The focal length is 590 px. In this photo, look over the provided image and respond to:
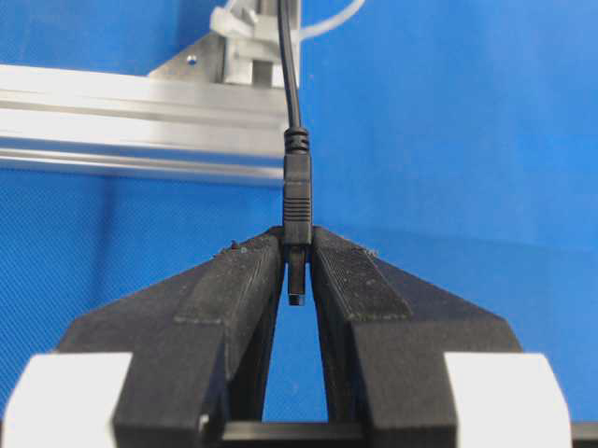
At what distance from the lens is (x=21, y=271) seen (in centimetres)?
21.5

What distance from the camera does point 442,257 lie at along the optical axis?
24.1 cm

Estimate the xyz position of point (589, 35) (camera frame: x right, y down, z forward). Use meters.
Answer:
(0.150, -0.092, 0.295)

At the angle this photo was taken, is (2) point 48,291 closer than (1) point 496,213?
Yes

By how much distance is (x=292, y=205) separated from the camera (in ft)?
0.498

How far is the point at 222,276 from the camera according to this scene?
10.1cm

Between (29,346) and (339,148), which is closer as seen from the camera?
(29,346)

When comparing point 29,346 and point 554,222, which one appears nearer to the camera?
point 29,346

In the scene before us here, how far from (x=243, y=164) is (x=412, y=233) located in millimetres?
75

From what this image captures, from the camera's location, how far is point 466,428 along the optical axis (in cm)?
6.2

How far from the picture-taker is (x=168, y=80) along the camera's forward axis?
0.219 metres

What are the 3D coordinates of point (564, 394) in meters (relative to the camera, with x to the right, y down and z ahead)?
(0.107, 0.067, 0.228)

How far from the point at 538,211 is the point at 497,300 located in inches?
1.83

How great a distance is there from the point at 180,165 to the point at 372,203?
7.9cm

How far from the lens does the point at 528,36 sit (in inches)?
11.38

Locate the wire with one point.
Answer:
(297,200)

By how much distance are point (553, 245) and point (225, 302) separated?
20.4 centimetres

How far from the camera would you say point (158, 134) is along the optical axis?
213 millimetres
